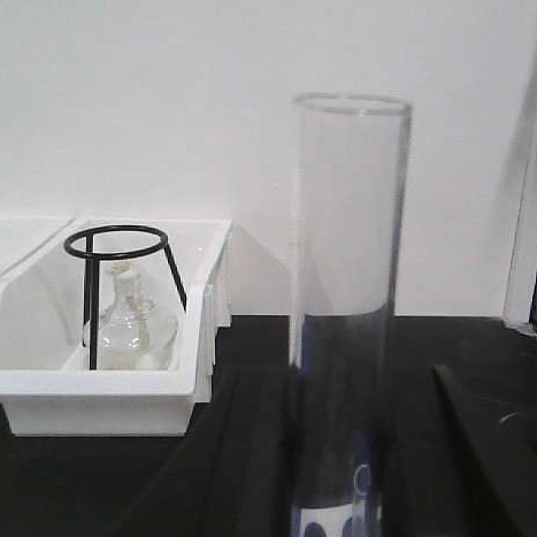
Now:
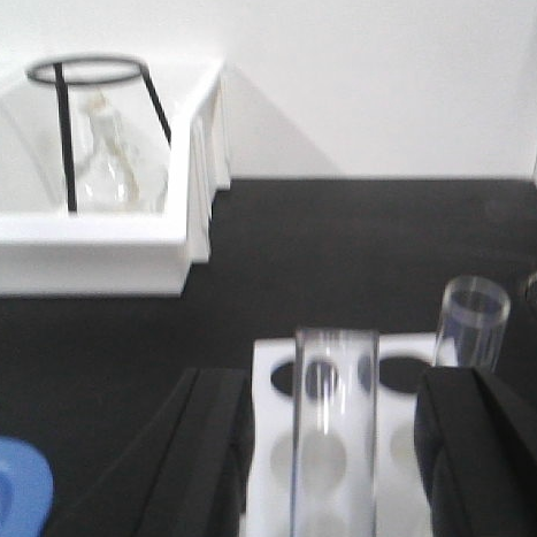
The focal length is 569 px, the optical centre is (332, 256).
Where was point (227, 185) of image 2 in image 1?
[227, 324]
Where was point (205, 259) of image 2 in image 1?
[207, 399]
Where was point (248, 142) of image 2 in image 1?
[248, 286]
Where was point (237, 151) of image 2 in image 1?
[238, 293]
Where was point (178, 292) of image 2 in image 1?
[182, 432]
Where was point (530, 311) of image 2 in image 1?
hidden
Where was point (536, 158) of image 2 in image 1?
[504, 301]
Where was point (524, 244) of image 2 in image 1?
[495, 386]
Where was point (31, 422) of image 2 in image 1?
out of view
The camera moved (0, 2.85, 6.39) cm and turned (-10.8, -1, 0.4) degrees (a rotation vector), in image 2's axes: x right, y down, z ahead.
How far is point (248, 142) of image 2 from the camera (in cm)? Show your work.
Same point in image 1: (248, 286)
Lens distortion: small
Without the rotation = (248, 286) rotated by (10.8, 1, -0.4) degrees = (257, 179)
Shift in y = 179 - 142 = 37 px
Pixels from centre = 179 - 256 = -77 px
Depth = (focal length · move down - pixels from centre · move ahead) / shift = (569 · 2.85 - (-77) · 6.39) / 37 = (1621.65 - (-492.03)) / 37 = 2113.68 / 37 = 57.1 cm
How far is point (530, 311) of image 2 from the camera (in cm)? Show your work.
Same point in image 1: hidden, so can't triangulate
Depth ≈ 39.1 cm
